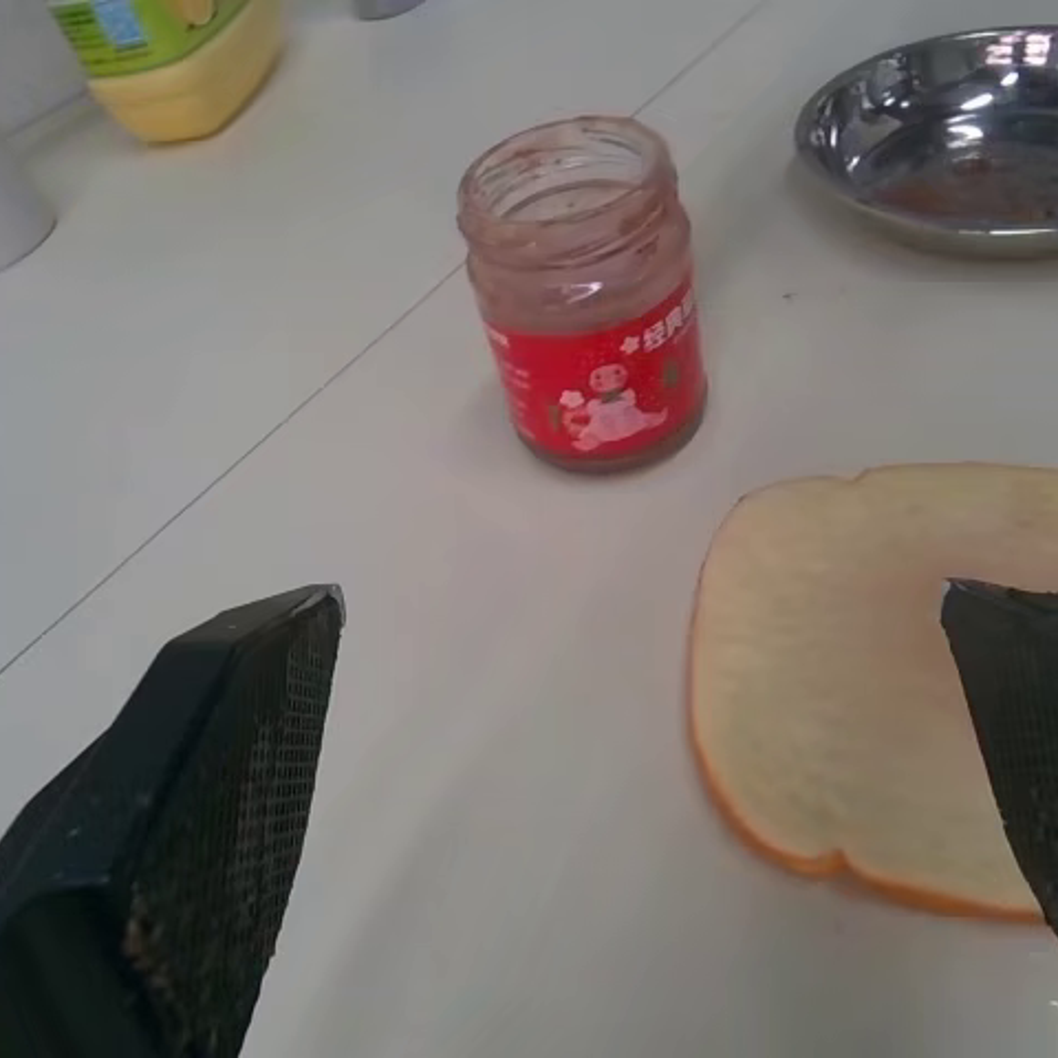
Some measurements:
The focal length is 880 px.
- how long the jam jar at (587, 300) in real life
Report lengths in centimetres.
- My estimate is 9.0 cm.
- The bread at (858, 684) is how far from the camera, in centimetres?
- The camera is 17.7 cm from the bread at (858, 684).
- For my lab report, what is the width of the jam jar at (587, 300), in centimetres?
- I'd put it at 5.2 cm.
